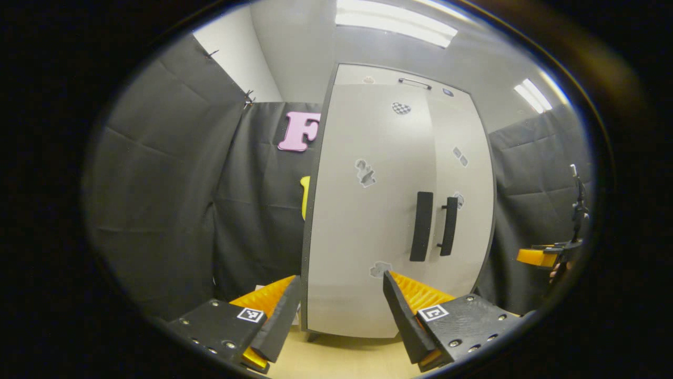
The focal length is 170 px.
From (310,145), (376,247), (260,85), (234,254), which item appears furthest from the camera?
(260,85)

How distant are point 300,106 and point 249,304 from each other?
1249 millimetres

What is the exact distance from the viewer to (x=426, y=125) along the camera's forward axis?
37.8 centimetres

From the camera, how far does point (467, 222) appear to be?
36.2 cm

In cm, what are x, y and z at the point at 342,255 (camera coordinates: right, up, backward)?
(1.2, -15.9, -34.5)

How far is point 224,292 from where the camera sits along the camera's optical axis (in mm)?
654

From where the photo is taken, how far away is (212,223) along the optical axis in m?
0.74

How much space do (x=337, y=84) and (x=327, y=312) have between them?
728 millimetres

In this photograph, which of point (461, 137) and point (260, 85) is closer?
point (461, 137)

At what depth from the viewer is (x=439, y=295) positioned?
0.08m

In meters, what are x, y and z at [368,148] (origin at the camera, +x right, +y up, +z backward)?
(0.073, 0.113, -0.369)

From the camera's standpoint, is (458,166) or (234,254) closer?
(458,166)

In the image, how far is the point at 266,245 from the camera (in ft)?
2.70

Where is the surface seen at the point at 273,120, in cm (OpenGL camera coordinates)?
(-42.6, 53.9, -97.9)

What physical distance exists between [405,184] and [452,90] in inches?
19.52

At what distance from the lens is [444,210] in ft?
1.20

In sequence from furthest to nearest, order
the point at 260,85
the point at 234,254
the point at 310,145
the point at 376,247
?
the point at 260,85 > the point at 310,145 > the point at 234,254 > the point at 376,247

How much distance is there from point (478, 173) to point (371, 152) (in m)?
0.35

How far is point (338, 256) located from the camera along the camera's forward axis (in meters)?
0.34

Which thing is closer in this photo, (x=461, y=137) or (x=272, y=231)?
(x=461, y=137)

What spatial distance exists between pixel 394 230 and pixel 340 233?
11.9 centimetres

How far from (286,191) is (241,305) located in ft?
2.86

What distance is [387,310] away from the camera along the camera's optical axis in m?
0.33
